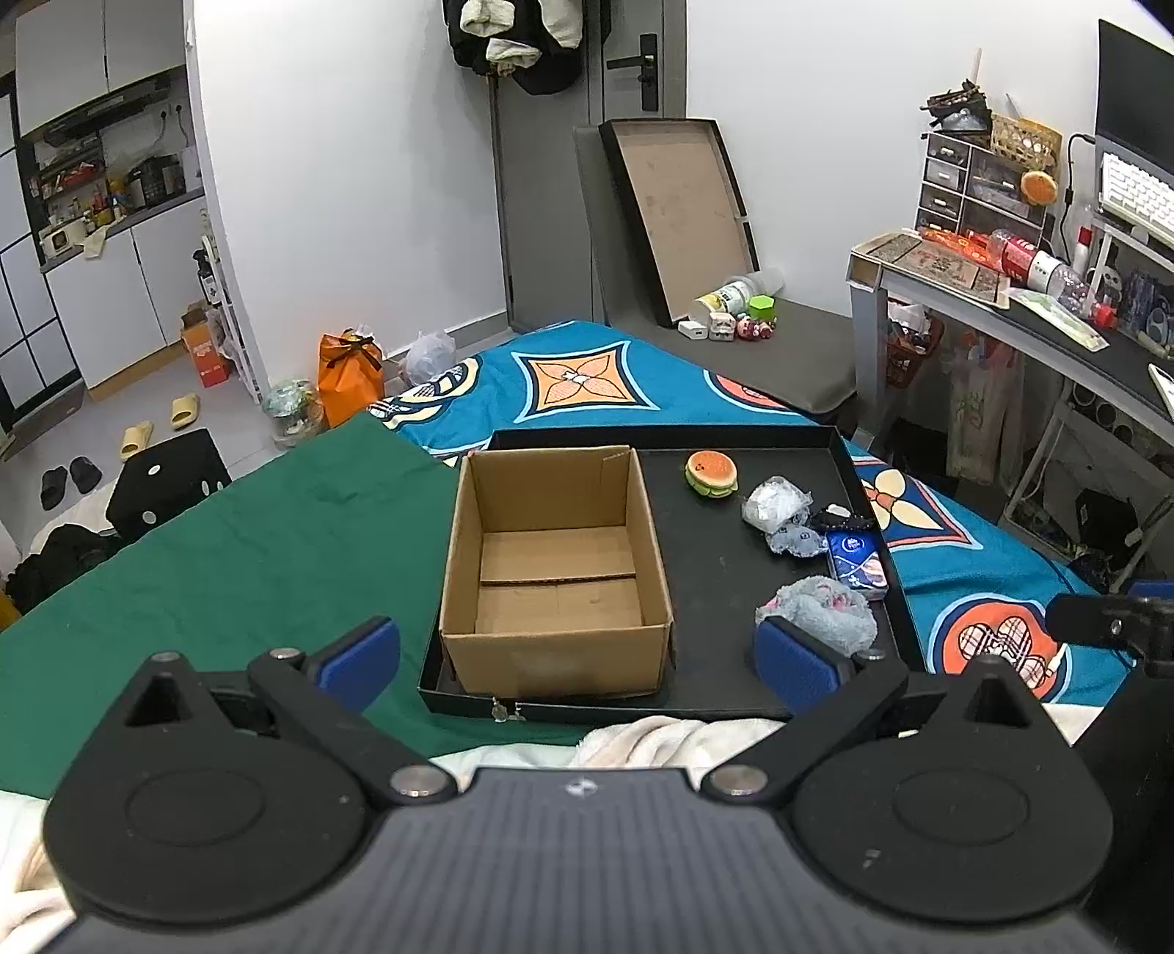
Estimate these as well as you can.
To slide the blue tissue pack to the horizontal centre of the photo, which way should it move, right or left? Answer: Left
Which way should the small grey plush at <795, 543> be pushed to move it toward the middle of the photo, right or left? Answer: Left
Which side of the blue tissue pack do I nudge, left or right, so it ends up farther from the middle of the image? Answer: Left
